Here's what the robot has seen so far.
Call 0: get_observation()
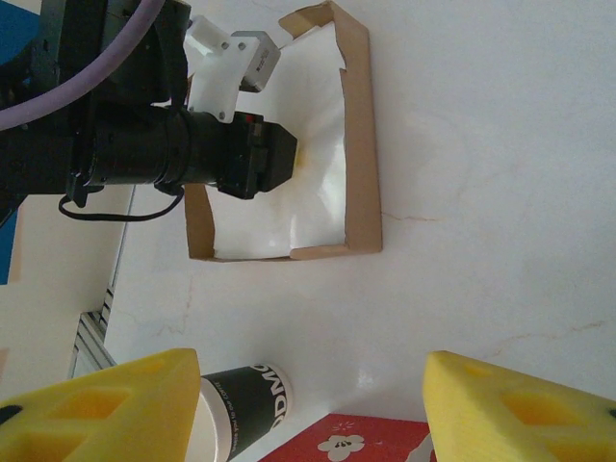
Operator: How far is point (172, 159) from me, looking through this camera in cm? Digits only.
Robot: 26.1
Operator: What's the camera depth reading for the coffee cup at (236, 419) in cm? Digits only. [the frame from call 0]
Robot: 32.2
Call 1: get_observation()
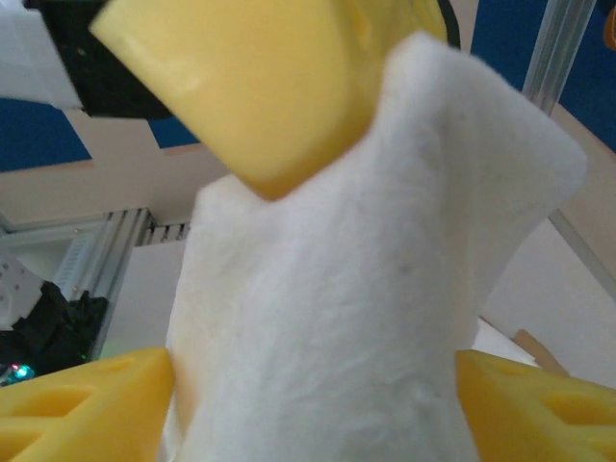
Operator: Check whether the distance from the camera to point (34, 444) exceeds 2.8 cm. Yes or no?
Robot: Yes
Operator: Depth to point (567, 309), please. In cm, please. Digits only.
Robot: 49.1
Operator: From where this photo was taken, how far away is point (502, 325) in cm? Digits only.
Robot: 48.5
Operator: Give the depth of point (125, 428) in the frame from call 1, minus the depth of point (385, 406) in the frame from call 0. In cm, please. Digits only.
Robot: -25.7
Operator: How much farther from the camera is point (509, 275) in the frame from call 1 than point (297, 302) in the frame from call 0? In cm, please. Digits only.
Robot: 14.4
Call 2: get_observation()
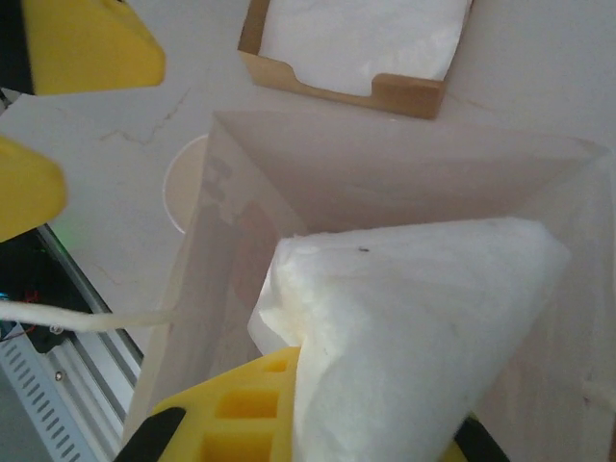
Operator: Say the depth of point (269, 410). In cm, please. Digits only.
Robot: 7.1
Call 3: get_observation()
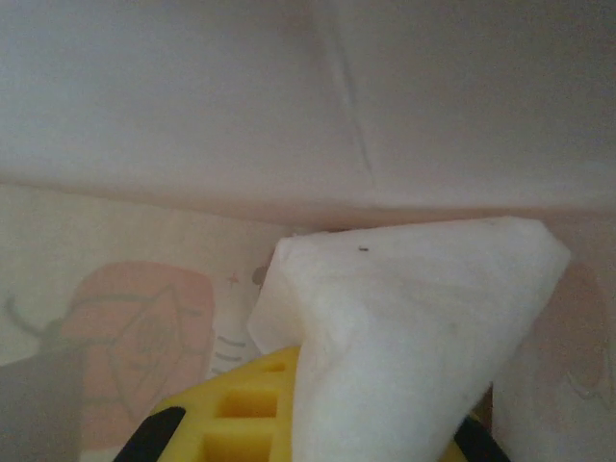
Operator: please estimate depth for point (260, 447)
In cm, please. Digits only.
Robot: 5.9
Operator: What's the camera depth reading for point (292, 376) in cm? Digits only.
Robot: 7.4
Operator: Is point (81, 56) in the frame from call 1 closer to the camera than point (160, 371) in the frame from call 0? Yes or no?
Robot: No
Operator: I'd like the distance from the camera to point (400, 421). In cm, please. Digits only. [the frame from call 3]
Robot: 5.1
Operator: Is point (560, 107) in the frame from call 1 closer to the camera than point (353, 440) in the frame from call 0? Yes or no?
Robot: No
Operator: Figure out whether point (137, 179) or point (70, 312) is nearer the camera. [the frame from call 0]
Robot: point (137, 179)
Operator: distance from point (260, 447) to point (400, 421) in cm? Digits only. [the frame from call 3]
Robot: 2.3
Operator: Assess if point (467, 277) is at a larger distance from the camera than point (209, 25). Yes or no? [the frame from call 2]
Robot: No
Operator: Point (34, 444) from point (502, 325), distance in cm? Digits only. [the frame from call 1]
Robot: 52.9
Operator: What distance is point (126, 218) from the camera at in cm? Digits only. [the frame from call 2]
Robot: 42.7
